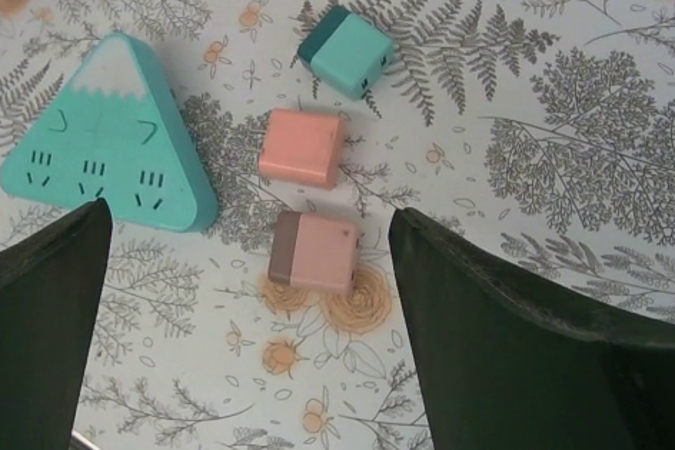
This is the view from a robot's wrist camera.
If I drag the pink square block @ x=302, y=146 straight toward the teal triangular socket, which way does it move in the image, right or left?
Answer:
Left
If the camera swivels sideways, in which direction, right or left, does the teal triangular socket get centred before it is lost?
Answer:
Left
